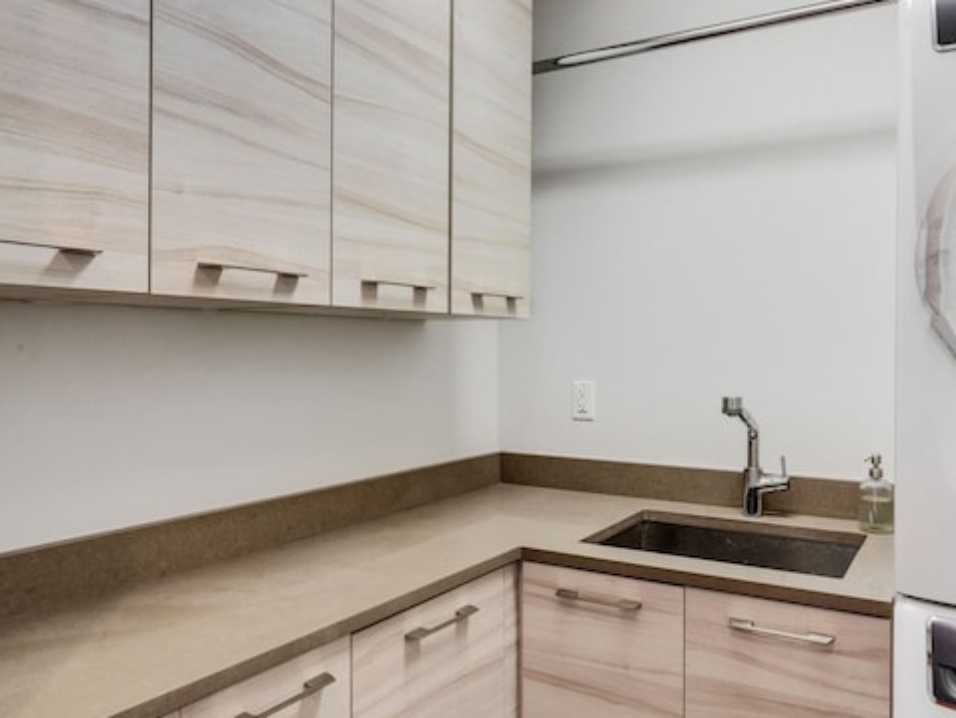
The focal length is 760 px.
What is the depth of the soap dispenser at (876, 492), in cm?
173.4
